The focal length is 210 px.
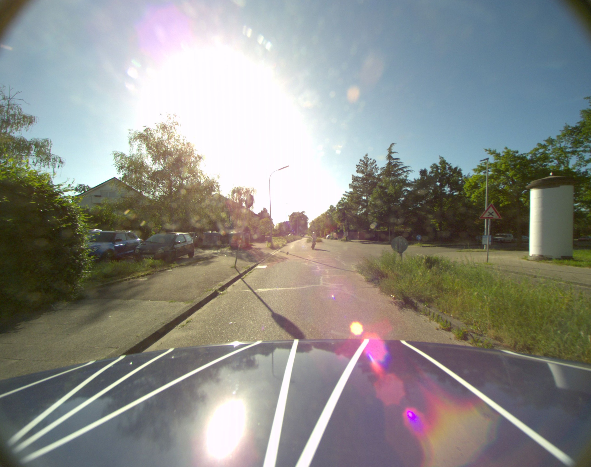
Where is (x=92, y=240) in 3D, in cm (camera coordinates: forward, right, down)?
(476, -469, 11)

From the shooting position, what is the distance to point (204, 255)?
14.2 m

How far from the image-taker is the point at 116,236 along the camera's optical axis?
32.2 ft

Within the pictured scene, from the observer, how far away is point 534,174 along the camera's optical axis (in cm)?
1991

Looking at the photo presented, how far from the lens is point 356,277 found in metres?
6.87

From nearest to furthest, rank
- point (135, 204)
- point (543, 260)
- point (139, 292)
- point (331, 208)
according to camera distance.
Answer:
point (139, 292) < point (543, 260) < point (135, 204) < point (331, 208)

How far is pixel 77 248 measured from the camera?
184 inches

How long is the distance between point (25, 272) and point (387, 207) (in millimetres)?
35973

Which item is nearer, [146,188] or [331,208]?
[146,188]

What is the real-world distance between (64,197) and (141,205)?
1922 cm

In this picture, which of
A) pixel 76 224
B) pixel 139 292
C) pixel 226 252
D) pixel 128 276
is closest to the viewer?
pixel 76 224

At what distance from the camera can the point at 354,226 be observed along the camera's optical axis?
42103 mm

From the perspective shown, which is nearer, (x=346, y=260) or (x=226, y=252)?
(x=346, y=260)

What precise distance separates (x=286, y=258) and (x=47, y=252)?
1084 centimetres

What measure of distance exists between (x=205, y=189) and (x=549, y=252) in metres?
25.4

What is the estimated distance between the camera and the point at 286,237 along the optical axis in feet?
127

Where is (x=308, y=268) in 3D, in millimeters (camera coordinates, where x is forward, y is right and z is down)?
(10197, 581, 1611)

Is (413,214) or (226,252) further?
(413,214)

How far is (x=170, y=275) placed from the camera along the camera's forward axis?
7813 millimetres

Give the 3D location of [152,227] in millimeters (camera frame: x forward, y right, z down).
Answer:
(23909, -16570, -1006)

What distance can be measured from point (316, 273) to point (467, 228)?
4323 cm

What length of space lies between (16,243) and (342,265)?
10.6 metres

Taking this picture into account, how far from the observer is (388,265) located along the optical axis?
20.9ft
